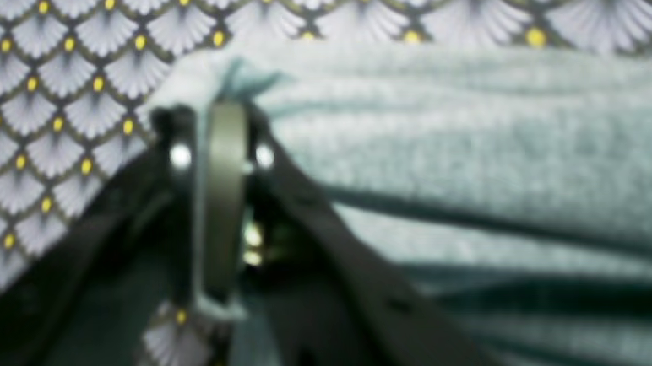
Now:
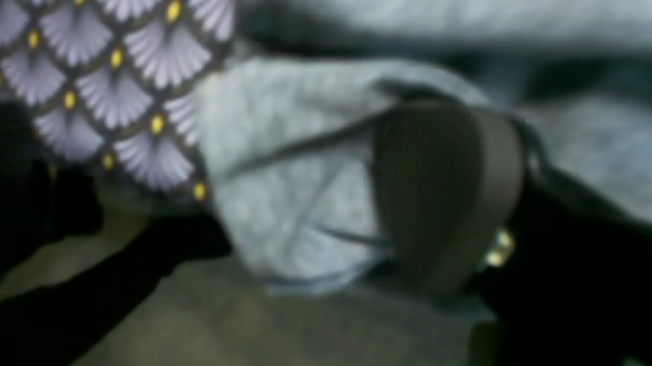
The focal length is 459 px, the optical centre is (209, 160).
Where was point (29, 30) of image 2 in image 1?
out of view
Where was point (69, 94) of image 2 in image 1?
out of view
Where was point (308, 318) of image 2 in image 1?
out of view
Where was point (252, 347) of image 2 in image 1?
out of view
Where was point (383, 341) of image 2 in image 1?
out of view
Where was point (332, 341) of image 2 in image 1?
out of view
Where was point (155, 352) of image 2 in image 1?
out of view
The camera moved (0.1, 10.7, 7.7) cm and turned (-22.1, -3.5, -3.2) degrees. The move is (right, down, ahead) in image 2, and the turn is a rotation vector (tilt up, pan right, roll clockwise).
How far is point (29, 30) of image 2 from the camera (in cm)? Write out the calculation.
Same point in image 1: out of view, so can't triangulate
Estimated depth ≈ 18.1 cm
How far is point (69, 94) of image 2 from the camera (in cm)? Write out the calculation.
Same point in image 1: out of view, so can't triangulate
Estimated depth ≈ 17.9 cm
